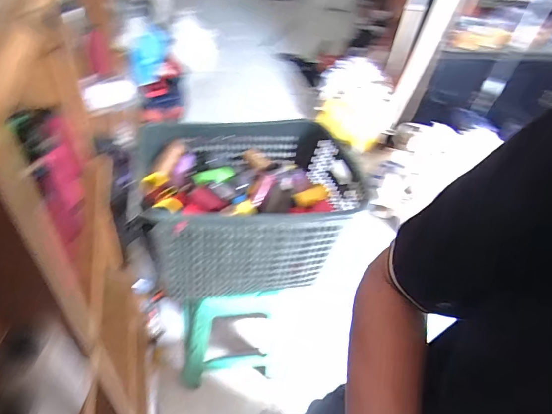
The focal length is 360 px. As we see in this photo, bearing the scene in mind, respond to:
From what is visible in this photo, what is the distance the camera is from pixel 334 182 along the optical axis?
103.3cm

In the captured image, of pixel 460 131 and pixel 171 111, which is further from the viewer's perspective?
pixel 460 131

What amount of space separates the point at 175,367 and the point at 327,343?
64.1 cm

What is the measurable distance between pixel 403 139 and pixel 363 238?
692mm

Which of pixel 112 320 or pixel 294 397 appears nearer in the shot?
pixel 112 320

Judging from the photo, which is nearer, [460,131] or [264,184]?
[264,184]

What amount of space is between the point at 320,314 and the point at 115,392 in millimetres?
1336

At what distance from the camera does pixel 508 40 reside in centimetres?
215.6

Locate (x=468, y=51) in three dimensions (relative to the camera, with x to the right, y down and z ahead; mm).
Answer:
(1063, -864, 2091)

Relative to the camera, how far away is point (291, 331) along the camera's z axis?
1480 millimetres

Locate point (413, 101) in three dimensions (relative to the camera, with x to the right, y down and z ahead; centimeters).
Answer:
(79.9, -62.0, 219.1)

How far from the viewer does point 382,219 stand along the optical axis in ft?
6.329

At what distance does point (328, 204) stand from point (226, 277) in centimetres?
33.0

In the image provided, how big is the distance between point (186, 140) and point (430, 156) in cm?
135.7

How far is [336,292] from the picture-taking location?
5.828ft

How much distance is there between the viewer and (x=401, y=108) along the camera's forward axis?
217.6cm

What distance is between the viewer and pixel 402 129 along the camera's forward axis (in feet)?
7.147

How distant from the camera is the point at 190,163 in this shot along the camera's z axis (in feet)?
3.364

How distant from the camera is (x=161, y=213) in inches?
28.75

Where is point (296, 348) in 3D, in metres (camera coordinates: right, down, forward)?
(0.078, 0.564, 1.467)

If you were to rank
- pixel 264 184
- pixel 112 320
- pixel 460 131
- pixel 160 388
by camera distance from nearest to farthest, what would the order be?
pixel 112 320 → pixel 264 184 → pixel 160 388 → pixel 460 131

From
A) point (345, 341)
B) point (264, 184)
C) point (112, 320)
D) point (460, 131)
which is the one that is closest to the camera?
point (112, 320)

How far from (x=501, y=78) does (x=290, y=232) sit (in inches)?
83.26
